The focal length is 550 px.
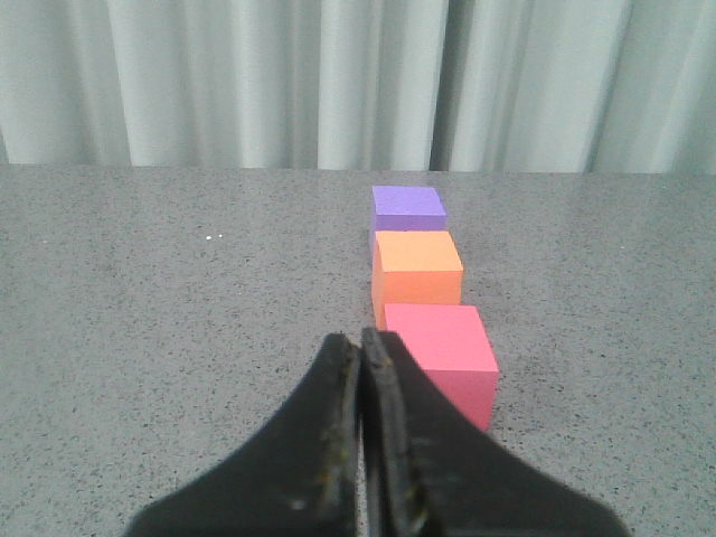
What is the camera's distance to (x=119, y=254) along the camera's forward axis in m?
0.51

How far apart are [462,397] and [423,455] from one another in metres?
0.26

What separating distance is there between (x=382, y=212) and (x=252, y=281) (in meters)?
0.13

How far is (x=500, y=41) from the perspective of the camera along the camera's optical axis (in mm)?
658

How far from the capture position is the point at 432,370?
1.002 ft

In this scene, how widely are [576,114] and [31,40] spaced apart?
2.154 feet

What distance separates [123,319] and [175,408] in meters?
0.11

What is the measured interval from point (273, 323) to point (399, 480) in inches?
14.45

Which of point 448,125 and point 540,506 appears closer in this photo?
point 540,506

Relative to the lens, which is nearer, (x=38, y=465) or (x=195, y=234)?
(x=38, y=465)

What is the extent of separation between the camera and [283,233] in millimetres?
559

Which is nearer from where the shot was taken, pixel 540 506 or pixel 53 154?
pixel 540 506

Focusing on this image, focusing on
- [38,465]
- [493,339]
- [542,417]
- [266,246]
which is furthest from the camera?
[266,246]

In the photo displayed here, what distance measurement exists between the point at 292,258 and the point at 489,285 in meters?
0.18

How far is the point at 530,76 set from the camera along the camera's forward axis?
704 mm

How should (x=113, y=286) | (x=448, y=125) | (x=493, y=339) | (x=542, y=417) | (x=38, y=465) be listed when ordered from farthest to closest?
1. (x=448, y=125)
2. (x=113, y=286)
3. (x=493, y=339)
4. (x=542, y=417)
5. (x=38, y=465)

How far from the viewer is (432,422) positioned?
0.08m

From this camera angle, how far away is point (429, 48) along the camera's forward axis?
648 millimetres

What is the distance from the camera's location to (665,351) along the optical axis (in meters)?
0.42

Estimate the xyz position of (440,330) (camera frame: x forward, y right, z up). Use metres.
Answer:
(0.335, 0.050, -0.053)

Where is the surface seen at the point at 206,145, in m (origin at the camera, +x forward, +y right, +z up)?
(0.719, -0.199, 0.127)

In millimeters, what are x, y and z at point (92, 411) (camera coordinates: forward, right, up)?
(348, -168, -105)

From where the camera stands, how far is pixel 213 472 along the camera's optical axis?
6.6 centimetres
